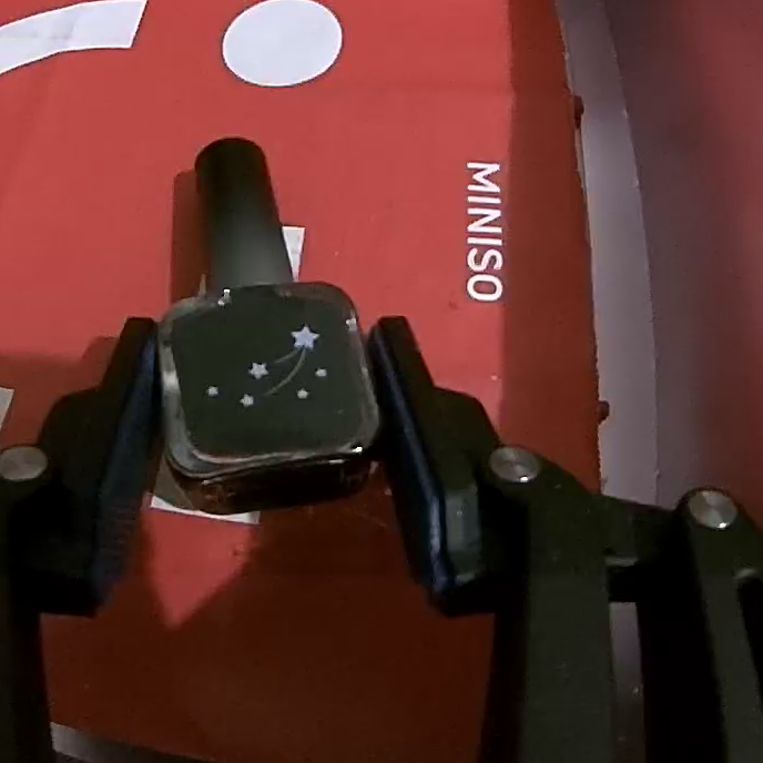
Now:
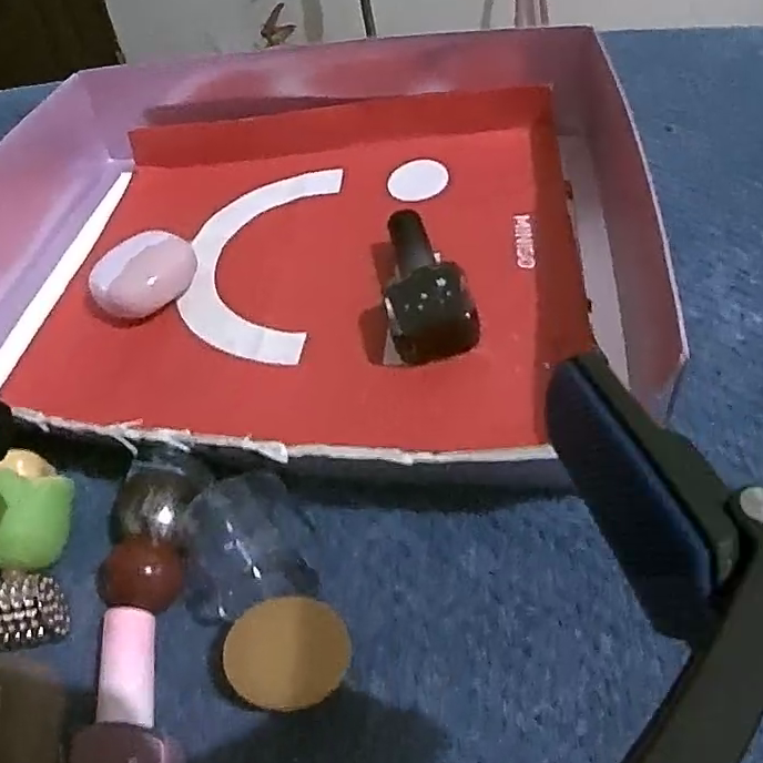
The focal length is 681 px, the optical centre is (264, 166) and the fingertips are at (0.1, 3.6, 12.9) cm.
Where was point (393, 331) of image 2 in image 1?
[179, 456]
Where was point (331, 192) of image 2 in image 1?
[117, 45]
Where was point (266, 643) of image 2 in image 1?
out of view
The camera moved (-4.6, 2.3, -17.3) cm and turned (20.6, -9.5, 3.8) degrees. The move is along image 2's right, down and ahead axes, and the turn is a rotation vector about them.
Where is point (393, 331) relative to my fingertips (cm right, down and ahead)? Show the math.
Match in image 1: (179, 456)
Lens distortion: significant, but it mostly cancels in the depth
Without the rotation = (179, 456) rotated by (-20.6, 9.5, -3.8) degrees = (320, 816)
Disparity in y = 816 - 331 = 485 px
Pixels from centre = 816 - 166 = 650 px
Depth = (focal length · move down - pixels from centre · move ahead) / disparity = (681 · 2.3 - 650 · (-17.3)) / 485 = (1566.3 - (-11245)) / 485 = 12811.3 / 485 = 26.4 cm
Right of the camera ≈ 5.2 cm
Down from the camera ≈ 6.6 cm
Offset = (right, down, depth) - fingertips = (5.2, 6.6, 26.4) - (0.1, 3.6, 12.9) = (5.1, 3.0, 13.5) cm
Between the fingers? no
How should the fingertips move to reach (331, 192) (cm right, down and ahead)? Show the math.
Match in image 1: (117, 45)
Lens distortion: small
Without the rotation = (117, 45) rotated by (-20.6, 9.5, -3.8) degrees = (234, 299)
Disparity in y = 299 - 192 = 107 px
Pixels from centre = 299 - 166 = 133 px
Depth = (focal length · move down - pixels from centre · move ahead) / disparity = (681 · 2.3 - 133 · (-17.3)) / 107 = (1566.3 - (-2300.9)) / 107 = 3867.2 / 107 = 36.1 cm
Right of the camera = (x - centre x) · depth / focal length = (331 - 264) · 36.1 / 681 = 3.6 cm
Down from the camera = (y - centre y) · depth / focal length = (192 - 166) · 36.1 / 681 = 1.4 cm
Offset = (right, down, depth) - fingertips = (3.6, 1.4, 36.1) - (0.1, 3.6, 12.9) = (3.5, -2.2, 23.2) cm
Between the fingers? no
